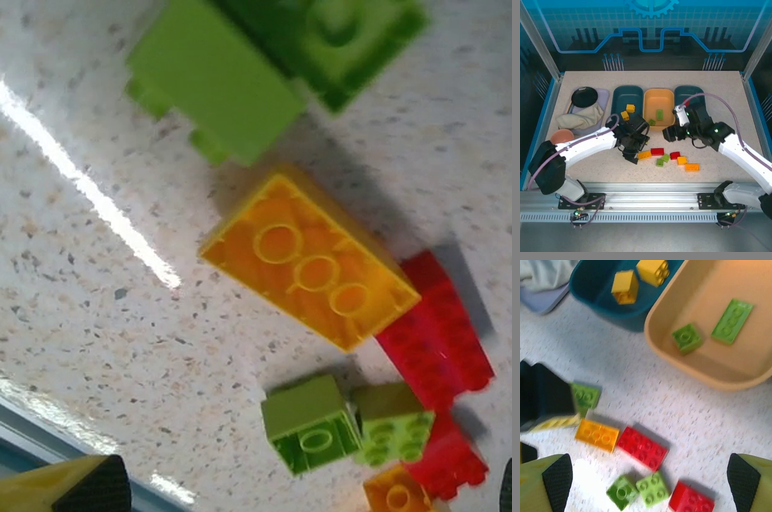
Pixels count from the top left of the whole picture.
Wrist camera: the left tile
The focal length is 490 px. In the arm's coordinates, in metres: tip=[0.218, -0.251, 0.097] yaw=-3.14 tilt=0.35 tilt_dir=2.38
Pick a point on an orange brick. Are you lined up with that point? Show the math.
Orange brick: pixel (308, 278)
Spot straight below the gripper: (259, 283)
Offset right in the picture ≈ 0.014 m
Offset up in the picture ≈ -0.002 m
Picture right, in the arm's axes = (cos(yaw), sin(yaw)) = (cos(-3.14), sin(-3.14)) = (-1.000, -0.002)
Picture up, in the arm's axes = (-sin(yaw), cos(yaw)) = (0.002, -1.000)
Move = offset right × picture right + offset up × picture up = 0.014 × (-1.000, -0.002) + (-0.002) × (0.002, -1.000) = (-0.014, 0.002) m
New position = tip + move = (0.218, -0.251) + (-0.014, 0.002) = (0.204, -0.249) m
Length of the move = √((-0.014)² + 0.002²) = 0.014 m
Lined up (within 0.02 m)? 0.014 < 0.02, so yes
